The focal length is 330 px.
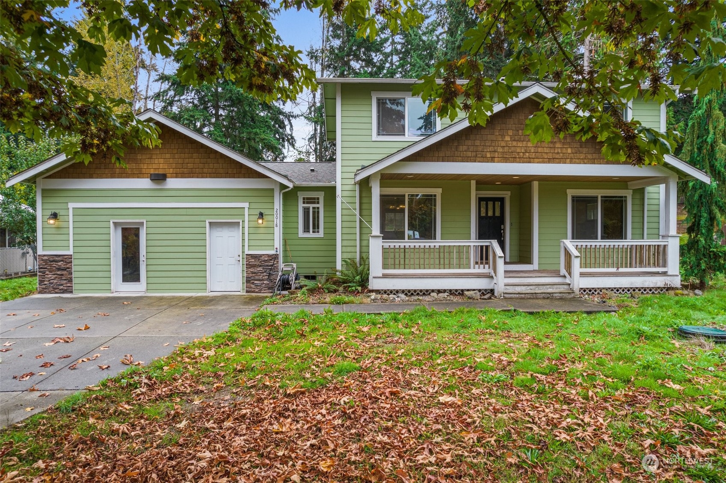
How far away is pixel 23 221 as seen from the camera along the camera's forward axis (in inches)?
531

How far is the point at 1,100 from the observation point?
2887mm

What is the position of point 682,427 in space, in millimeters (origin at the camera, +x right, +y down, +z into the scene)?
(2692, 1568, 2783)

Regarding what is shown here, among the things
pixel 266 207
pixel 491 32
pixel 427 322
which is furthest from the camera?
pixel 266 207

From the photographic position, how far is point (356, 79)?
9.63 m

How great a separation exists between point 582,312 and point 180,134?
1084 cm

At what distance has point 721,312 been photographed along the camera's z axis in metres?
6.43

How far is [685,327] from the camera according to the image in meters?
5.21

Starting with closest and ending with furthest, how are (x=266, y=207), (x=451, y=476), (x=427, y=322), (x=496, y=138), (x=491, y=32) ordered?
(x=451, y=476) < (x=491, y=32) < (x=427, y=322) < (x=496, y=138) < (x=266, y=207)

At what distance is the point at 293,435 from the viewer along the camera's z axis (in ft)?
9.03

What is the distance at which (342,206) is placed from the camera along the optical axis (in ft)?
32.5

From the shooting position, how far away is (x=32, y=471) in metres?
2.37

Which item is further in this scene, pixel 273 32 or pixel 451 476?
pixel 273 32

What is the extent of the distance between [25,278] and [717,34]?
26614mm

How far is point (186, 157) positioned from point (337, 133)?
435 centimetres

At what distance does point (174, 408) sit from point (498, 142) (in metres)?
8.23

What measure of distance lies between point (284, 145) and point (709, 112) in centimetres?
2062

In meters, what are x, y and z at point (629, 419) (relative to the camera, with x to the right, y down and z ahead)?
(2.35, 1.58, 2.91)

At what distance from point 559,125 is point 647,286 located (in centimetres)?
801

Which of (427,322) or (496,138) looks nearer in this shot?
(427,322)

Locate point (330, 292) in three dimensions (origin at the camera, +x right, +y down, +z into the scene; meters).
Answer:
(-0.87, 1.35, 8.79)

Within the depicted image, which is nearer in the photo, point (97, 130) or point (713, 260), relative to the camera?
point (97, 130)

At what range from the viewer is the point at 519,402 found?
3.24 m
